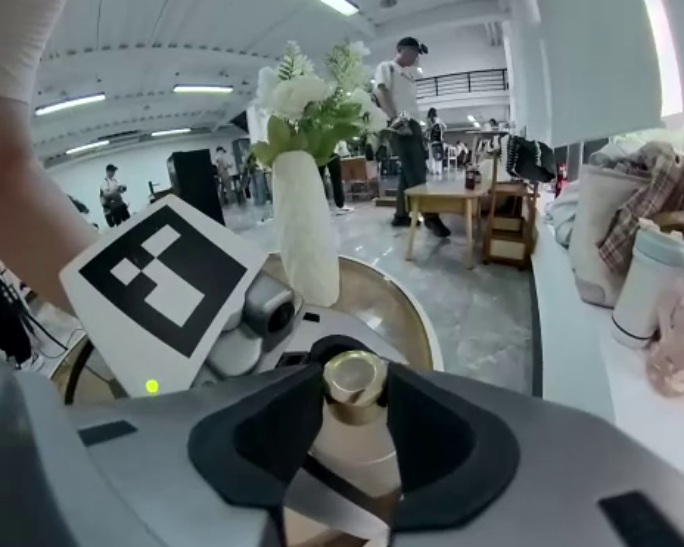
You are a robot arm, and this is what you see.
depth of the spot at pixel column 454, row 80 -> 293.6cm
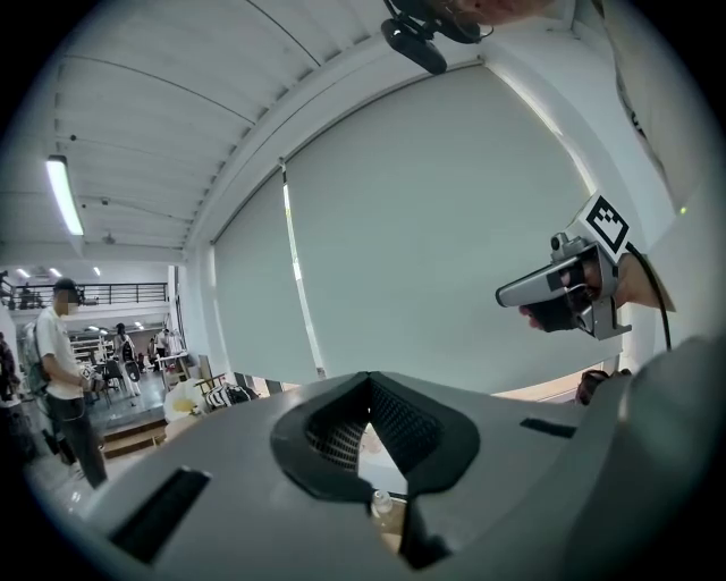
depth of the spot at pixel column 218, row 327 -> 196.1cm
